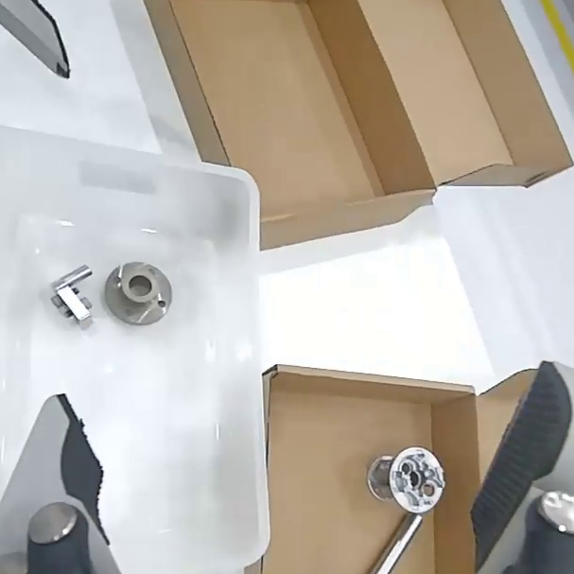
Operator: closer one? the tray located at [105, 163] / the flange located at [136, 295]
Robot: the tray
